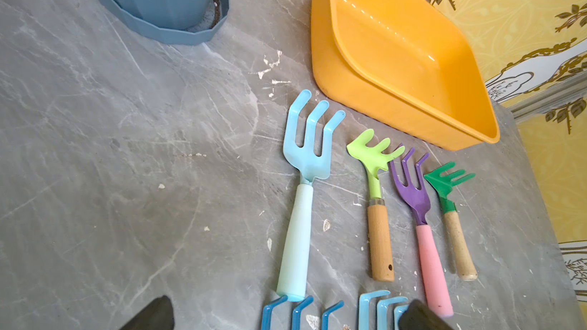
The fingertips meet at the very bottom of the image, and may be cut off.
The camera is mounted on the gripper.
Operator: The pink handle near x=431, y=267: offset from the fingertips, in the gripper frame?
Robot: right by 0.188 metres, then down by 0.143 metres, then forward by 0.158 metres
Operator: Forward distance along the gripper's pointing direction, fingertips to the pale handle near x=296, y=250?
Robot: 0.105 metres
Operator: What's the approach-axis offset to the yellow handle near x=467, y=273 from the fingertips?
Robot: 0.168 metres
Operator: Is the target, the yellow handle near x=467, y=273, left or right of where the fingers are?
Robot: right
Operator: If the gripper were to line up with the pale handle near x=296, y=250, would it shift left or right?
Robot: right
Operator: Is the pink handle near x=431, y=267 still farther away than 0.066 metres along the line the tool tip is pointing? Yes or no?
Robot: yes
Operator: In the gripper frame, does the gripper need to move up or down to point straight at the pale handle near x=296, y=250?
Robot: down
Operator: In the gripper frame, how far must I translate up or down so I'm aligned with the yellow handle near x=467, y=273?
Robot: down by 0.164 metres
